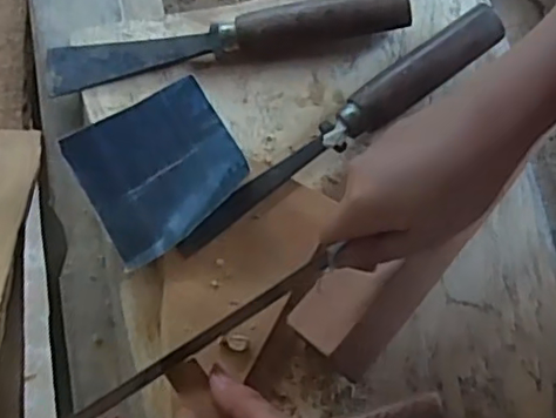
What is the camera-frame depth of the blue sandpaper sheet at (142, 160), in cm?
43.7
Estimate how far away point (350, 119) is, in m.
0.439
